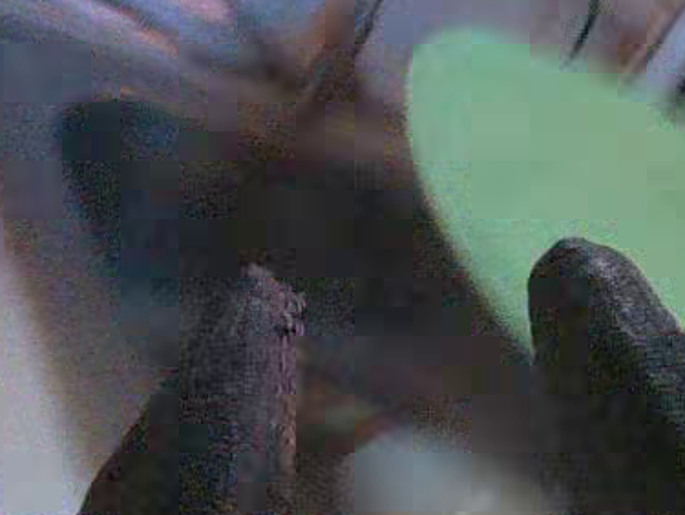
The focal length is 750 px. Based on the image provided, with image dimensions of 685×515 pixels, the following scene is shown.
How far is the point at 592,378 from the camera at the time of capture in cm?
7.8

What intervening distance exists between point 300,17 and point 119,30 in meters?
0.14

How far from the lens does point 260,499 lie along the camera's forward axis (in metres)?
0.07

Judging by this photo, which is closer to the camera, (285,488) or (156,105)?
(285,488)

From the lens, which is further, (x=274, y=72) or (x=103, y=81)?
(x=274, y=72)

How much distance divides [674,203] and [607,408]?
0.856 feet

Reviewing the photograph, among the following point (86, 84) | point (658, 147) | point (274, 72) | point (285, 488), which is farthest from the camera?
point (274, 72)

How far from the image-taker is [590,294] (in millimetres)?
85

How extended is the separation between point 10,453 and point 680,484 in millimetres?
175

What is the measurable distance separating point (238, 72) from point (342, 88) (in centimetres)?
8.1

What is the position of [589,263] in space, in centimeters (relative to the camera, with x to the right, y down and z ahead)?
(3.0, 0.1, 8.9)

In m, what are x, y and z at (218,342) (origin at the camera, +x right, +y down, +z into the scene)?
(-0.013, 0.009, 0.079)

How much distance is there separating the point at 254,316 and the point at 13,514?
12.8 centimetres

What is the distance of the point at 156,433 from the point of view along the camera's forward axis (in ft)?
0.23

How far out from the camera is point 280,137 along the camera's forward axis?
53.3cm

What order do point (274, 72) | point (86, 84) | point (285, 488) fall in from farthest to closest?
point (274, 72), point (86, 84), point (285, 488)

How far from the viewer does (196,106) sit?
1.591ft

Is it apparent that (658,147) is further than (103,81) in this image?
No

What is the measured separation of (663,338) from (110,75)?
0.42 m

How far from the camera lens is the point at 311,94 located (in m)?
0.57

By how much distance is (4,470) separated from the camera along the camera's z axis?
0.19 metres

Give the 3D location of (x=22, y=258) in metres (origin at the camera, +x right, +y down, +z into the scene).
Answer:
(-0.110, 0.001, 0.258)

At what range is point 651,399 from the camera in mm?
68
